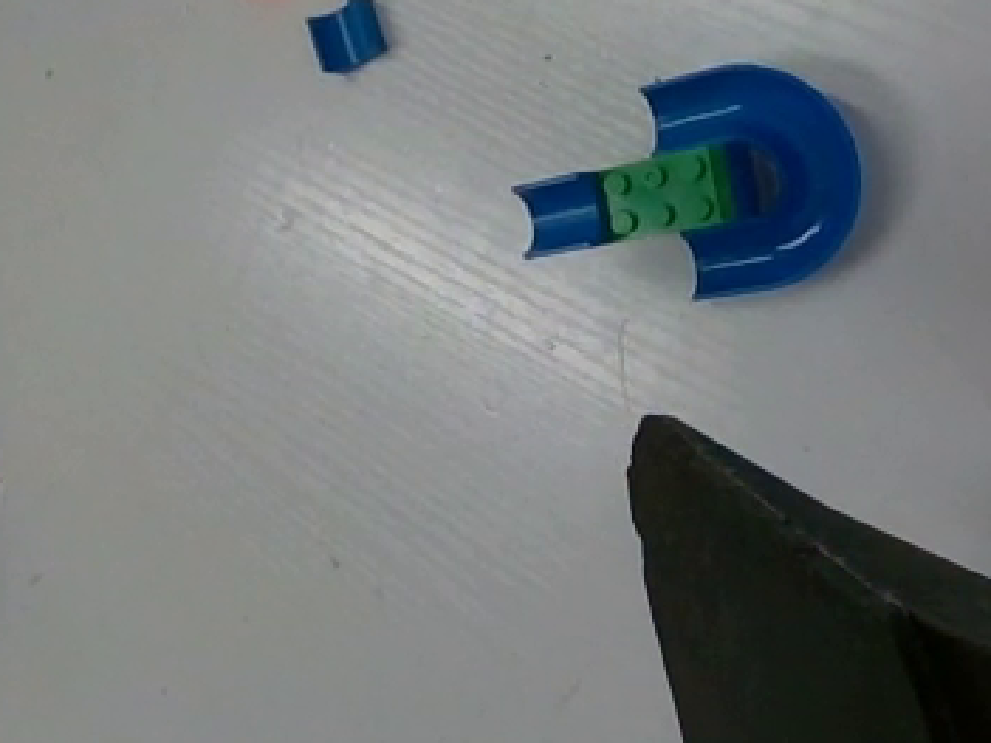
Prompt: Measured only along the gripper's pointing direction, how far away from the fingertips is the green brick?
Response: 79 mm

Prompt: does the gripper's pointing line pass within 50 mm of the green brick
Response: no

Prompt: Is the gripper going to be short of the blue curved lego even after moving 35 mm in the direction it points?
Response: yes

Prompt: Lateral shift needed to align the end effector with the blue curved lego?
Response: 95 mm right

